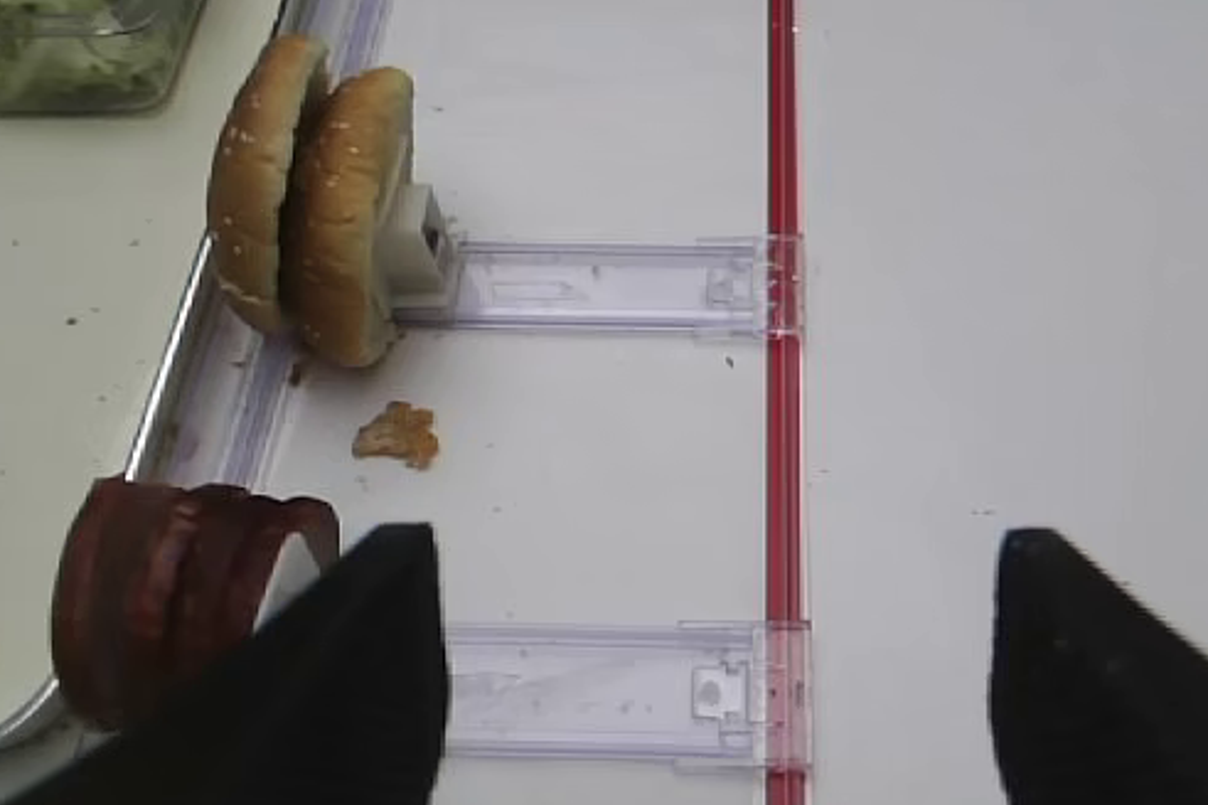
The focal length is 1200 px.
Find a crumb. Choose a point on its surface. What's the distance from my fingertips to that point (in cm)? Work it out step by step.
Where the fingertips would meet: pixel (718, 620), depth ≈ 11.9 cm
Crumb: pixel (399, 434), depth ≈ 37.1 cm
Forward = object depth − fingertip depth = 37.1 − 11.9 = 25.2 cm
Right of the fingertips ≈ -9.9 cm
Down from the fingertips ≈ 1.2 cm
Total distance = √(forward² + right² + down²) = √(25.2² + (-9.9)² + 1.2²) = 27.1 cm
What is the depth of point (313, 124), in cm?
34.0
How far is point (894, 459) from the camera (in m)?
0.366
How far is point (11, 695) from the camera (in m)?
0.325
